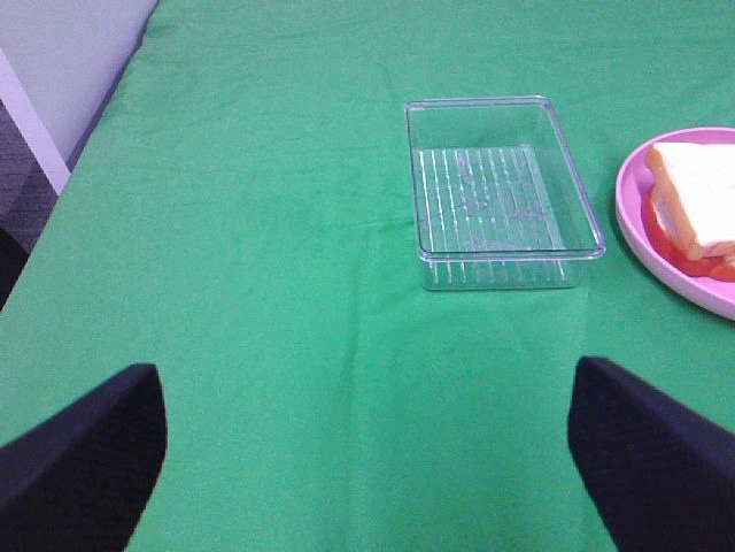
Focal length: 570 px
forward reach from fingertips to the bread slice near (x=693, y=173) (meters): 0.35
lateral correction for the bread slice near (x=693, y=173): right
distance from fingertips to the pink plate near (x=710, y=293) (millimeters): 372
